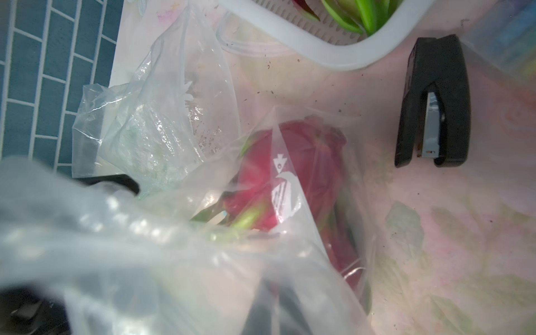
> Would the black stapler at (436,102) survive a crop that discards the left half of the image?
yes
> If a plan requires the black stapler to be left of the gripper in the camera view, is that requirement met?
no
